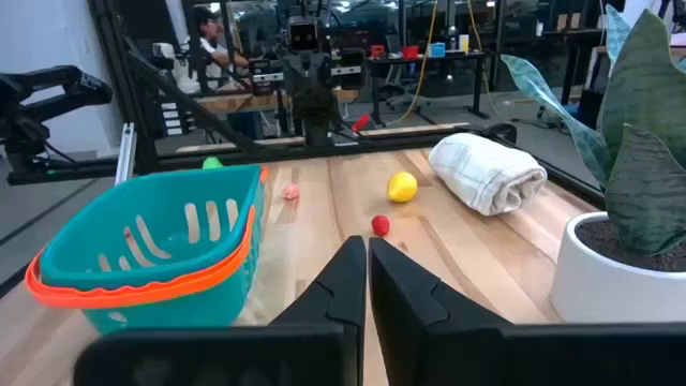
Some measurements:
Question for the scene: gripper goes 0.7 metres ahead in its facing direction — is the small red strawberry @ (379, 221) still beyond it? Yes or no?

No.

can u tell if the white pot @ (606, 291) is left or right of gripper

Right.

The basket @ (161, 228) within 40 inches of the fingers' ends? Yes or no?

Yes.

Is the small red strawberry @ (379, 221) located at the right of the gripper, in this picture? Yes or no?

Yes.

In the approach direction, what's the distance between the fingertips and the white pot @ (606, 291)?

11.9 centimetres.

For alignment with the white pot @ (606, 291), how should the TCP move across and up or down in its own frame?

Right: 18.5 centimetres, down: 10.3 centimetres.

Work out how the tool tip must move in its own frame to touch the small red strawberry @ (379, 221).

Right: 3.6 centimetres, down: 13.3 centimetres, forward: 30.5 centimetres.

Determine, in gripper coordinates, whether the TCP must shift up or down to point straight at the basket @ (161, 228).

Down.

